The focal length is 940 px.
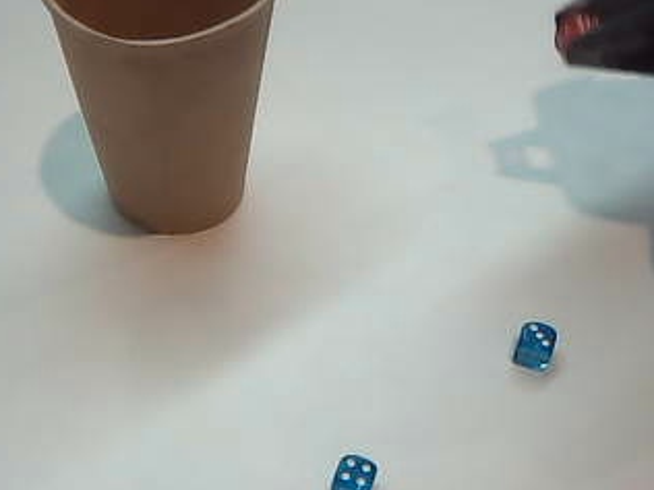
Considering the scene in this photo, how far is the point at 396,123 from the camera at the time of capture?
0.397 m

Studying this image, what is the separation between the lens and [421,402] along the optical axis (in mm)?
306

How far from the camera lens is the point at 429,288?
0.338 meters

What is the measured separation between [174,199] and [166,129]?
36 millimetres

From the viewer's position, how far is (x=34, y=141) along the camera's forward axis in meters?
0.372

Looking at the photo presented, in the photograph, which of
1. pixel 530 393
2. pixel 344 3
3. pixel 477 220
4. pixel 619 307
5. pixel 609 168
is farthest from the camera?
pixel 344 3

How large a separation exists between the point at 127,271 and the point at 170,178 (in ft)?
0.126

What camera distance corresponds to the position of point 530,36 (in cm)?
44.3

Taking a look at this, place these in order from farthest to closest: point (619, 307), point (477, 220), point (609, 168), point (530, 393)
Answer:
point (609, 168) > point (477, 220) > point (619, 307) > point (530, 393)

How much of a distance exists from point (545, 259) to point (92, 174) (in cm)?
17.4

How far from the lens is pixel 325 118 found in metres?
0.395

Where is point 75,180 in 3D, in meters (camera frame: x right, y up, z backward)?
(-0.096, 0.024, -0.359)

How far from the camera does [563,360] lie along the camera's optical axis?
1.055 feet

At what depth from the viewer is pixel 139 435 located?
288 mm

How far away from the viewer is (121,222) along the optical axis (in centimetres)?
34.7

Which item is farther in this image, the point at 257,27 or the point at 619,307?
the point at 619,307

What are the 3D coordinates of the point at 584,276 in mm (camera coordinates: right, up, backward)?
(94, -12, -348)

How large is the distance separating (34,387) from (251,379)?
0.070 m

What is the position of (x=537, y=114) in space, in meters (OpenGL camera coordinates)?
(0.088, 0.054, -0.407)

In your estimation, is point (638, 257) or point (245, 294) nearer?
point (245, 294)

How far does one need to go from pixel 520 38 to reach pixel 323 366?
0.678ft

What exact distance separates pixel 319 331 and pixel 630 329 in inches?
4.30

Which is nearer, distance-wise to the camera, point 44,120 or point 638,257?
point 638,257
